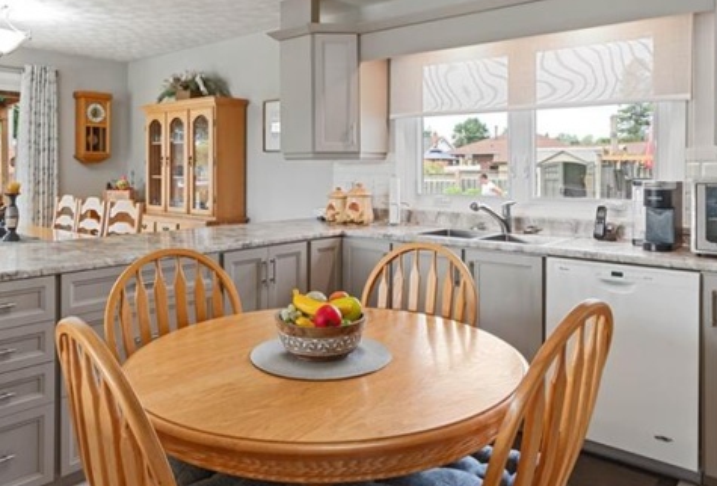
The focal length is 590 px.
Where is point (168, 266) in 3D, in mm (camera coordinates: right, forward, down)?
(-870, 2664, 99)

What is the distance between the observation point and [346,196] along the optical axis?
3.86 m

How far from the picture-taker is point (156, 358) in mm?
1615

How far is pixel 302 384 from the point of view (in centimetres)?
144

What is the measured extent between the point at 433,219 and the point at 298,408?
103 inches

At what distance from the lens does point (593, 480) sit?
2.52 m

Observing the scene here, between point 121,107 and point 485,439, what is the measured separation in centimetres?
588

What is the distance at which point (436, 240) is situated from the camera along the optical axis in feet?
10.0

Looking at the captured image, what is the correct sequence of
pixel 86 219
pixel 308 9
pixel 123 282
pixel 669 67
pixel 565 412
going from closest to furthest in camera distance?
1. pixel 565 412
2. pixel 123 282
3. pixel 669 67
4. pixel 308 9
5. pixel 86 219

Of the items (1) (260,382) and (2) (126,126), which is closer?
(1) (260,382)

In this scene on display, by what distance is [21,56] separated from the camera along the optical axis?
5279mm

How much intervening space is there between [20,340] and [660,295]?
2.51 meters

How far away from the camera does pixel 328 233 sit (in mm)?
3453

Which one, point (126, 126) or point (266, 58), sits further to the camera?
point (126, 126)

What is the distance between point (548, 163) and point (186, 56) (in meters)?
3.70

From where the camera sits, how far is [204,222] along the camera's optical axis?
5010mm

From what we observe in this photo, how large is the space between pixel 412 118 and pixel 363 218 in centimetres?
76

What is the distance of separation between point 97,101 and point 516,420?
577 centimetres

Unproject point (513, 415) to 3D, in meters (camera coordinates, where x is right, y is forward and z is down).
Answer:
(0.28, 1.11, 0.31)

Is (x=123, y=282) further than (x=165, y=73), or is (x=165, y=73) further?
(x=165, y=73)

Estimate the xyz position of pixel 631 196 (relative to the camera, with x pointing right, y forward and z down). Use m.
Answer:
(1.40, 3.03, -0.25)

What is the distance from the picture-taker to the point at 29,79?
208 inches

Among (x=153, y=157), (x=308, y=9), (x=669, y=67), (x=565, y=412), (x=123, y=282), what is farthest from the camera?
(x=153, y=157)
